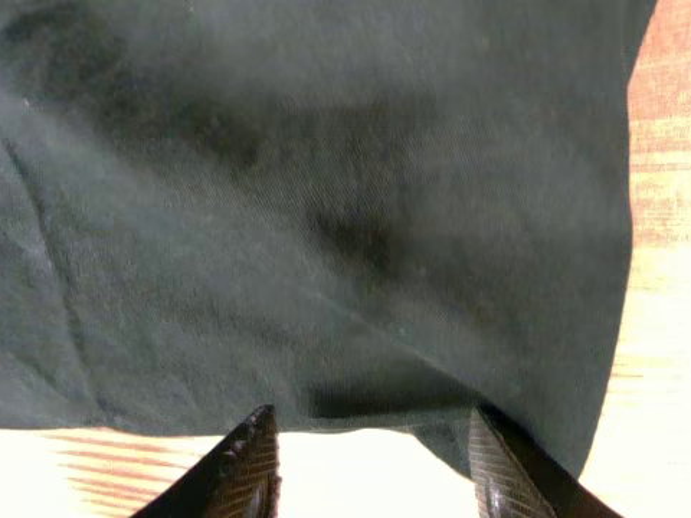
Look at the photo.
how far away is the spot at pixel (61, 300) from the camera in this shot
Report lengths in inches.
Around 7.8 in
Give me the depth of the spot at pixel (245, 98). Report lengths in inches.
Around 5.9 in
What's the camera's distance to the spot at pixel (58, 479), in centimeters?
Around 26.5 cm
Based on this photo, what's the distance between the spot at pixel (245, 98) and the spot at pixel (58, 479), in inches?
Around 9.5 in
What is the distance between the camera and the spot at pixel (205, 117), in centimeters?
Around 15.5 cm
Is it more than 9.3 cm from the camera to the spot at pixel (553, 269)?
Yes
